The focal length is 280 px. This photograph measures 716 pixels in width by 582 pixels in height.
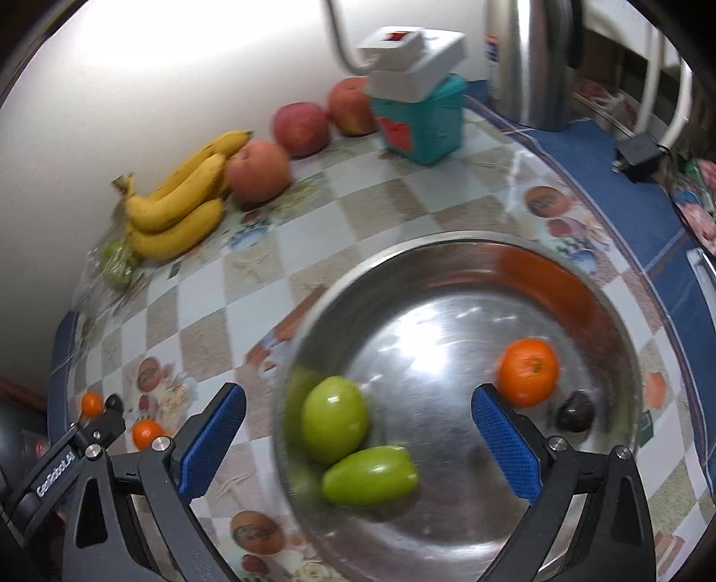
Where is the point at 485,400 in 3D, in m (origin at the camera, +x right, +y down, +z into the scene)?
(0.052, 0.037, 0.097)

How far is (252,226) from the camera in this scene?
0.872 ft

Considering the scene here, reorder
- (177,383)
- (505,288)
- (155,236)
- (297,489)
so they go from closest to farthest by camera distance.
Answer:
(297,489) < (505,288) < (177,383) < (155,236)

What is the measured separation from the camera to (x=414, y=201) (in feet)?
0.739

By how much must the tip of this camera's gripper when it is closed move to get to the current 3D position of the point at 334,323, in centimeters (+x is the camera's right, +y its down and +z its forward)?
(-1.5, -2.6, 4.5)

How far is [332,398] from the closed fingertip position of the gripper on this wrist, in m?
0.025

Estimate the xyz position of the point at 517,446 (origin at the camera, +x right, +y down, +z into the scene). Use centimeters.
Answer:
(5.1, 4.4, 6.8)

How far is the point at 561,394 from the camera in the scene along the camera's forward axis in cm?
13.6

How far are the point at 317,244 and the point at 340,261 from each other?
0.030 meters

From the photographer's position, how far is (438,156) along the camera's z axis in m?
0.236

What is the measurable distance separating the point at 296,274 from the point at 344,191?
98mm

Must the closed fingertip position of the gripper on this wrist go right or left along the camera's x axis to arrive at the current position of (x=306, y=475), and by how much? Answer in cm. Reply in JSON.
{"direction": "left", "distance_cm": 3.1}

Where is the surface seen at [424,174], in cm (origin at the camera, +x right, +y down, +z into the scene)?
(6.5, -12.9, 23.8)

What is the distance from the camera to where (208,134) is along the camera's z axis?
293 mm

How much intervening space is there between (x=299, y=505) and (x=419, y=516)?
0.244ft

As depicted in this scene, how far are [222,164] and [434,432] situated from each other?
0.329m

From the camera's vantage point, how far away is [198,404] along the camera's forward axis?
0.201m

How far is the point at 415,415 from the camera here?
16.0cm

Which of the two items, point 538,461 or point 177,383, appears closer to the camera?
point 538,461

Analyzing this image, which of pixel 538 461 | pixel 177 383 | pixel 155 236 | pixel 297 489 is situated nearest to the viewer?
pixel 538 461

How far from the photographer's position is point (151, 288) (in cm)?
28.2

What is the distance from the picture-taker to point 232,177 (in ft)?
0.811

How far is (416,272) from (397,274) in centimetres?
1.3

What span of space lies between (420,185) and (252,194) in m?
0.171

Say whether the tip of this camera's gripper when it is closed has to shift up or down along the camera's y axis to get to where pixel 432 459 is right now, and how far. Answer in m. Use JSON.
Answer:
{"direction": "down", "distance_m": 0.056}

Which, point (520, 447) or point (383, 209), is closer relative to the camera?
point (520, 447)

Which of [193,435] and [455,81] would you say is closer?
[193,435]
